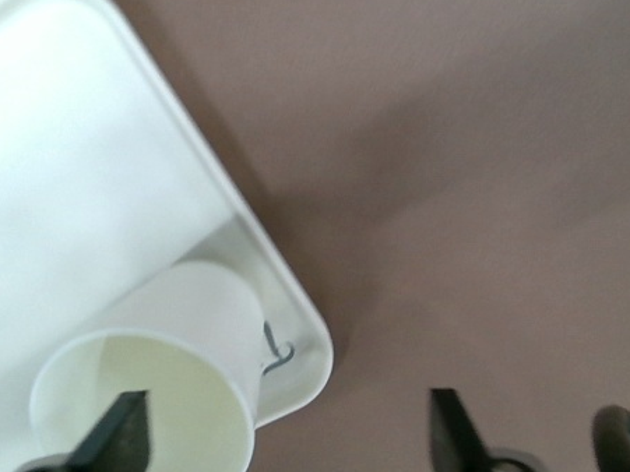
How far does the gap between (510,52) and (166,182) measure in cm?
15.4

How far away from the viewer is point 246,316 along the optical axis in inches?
8.86

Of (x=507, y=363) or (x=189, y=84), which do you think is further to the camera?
(x=507, y=363)

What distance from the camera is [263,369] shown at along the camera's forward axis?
266 mm

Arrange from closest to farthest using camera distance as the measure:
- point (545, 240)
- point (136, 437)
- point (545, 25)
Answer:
point (136, 437) → point (545, 25) → point (545, 240)

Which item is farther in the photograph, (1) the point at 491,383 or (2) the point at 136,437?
(1) the point at 491,383

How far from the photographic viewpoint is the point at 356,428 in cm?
28.0

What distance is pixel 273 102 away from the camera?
22.8 centimetres

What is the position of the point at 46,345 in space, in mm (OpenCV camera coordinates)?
(-132, 54, 271)

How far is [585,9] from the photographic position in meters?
0.20

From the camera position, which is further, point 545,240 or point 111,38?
point 545,240

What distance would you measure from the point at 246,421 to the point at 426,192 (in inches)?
4.72

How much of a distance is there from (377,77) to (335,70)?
18 mm

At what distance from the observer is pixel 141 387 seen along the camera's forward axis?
0.24 metres

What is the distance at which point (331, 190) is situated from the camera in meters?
0.24

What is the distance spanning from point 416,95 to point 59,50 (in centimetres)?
14.9

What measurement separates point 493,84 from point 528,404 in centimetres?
15.6

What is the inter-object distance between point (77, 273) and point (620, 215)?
0.811 feet

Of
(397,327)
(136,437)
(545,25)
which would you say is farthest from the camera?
(397,327)

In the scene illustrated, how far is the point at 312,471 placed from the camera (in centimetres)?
29.1

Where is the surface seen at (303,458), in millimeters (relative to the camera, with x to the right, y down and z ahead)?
(-6, 116, 289)

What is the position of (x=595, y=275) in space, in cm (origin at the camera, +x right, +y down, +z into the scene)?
(12.7, 1.8, 24.2)

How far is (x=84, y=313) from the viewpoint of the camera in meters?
0.26
